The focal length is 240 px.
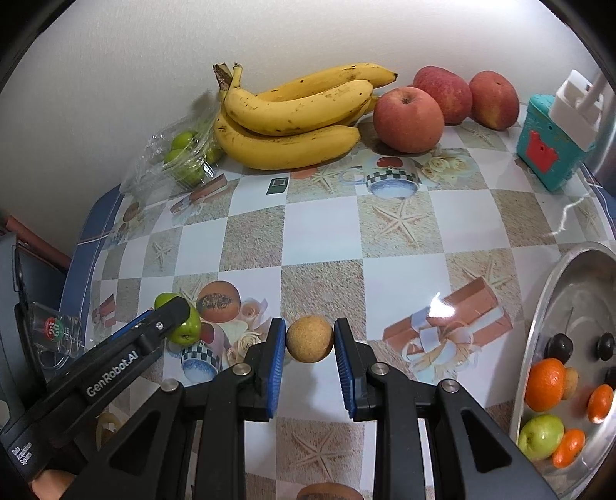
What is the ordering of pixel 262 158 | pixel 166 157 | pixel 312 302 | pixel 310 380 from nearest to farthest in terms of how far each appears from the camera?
pixel 310 380 → pixel 312 302 → pixel 262 158 → pixel 166 157

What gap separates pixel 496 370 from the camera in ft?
0.387

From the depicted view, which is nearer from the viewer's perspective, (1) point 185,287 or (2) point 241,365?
(2) point 241,365

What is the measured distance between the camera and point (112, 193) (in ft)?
1.386

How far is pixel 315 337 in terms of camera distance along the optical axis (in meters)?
0.111

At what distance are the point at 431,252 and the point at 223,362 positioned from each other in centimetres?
19.2

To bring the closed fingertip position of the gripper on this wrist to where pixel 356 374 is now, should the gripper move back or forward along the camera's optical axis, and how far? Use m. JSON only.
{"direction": "back", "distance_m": 0.055}

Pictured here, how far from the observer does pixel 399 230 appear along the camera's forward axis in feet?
0.586

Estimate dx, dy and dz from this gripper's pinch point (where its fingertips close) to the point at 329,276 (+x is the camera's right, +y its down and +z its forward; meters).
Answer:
(0.016, -0.027, 0.052)

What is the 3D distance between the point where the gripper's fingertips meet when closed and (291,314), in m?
0.054

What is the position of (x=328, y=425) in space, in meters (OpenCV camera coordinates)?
(0.016, 0.116, 0.141)

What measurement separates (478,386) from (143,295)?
35.0 centimetres

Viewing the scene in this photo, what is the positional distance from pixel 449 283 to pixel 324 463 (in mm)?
164

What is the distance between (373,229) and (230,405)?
16.3cm

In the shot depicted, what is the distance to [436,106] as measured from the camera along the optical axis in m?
0.160

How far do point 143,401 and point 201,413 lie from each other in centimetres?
22.2

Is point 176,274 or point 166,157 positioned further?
point 166,157

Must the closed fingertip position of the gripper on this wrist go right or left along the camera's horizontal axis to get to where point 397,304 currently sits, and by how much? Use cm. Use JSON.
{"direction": "right", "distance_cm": 6.4}

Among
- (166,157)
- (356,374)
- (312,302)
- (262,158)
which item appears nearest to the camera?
(356,374)

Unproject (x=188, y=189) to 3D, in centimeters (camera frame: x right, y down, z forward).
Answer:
(-16.7, -10.5, 29.0)

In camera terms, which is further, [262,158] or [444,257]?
[262,158]

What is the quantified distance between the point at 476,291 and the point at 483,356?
0.049m

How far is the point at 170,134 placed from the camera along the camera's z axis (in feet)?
1.036

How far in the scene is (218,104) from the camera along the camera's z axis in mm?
288

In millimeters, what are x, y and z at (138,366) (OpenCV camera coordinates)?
(-78, 47, 81)

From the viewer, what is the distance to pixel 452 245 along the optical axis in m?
0.161

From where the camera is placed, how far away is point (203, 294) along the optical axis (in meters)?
0.213
